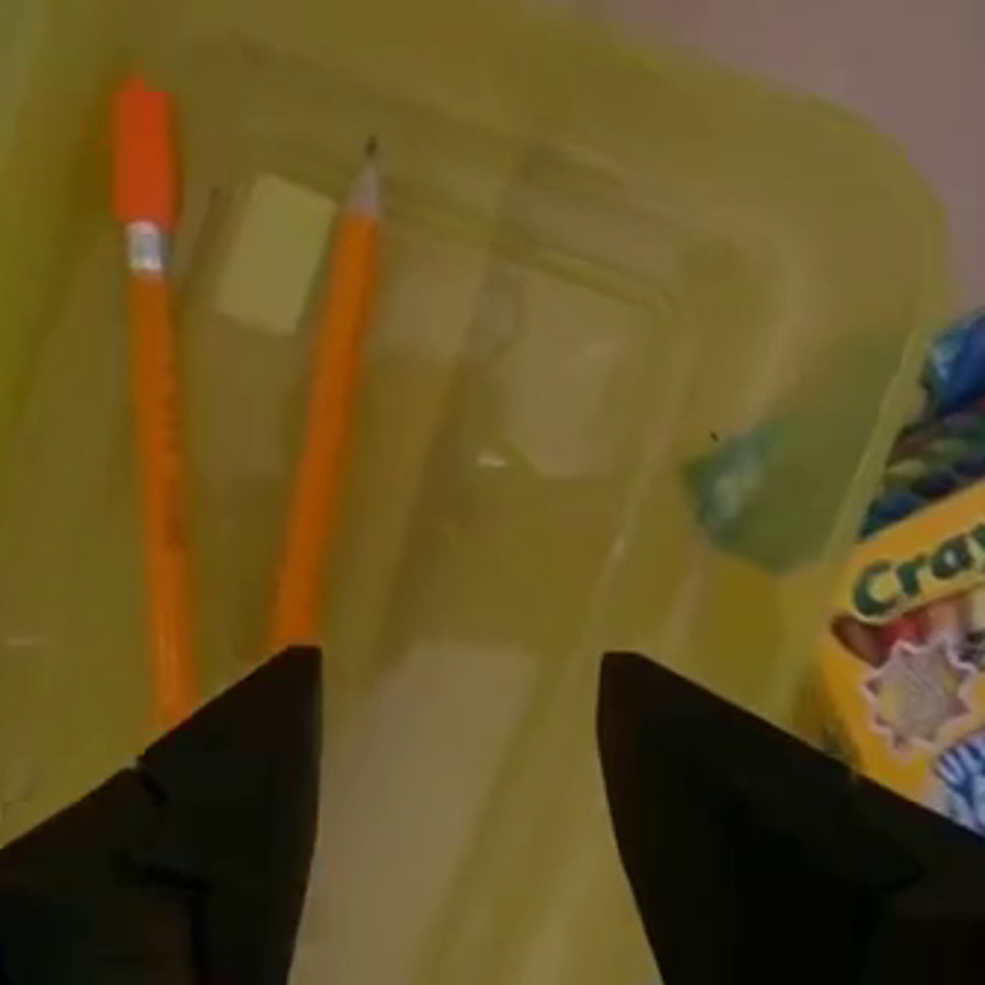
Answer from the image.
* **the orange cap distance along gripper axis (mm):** 70
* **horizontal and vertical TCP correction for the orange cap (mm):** left: 49 / up: 60
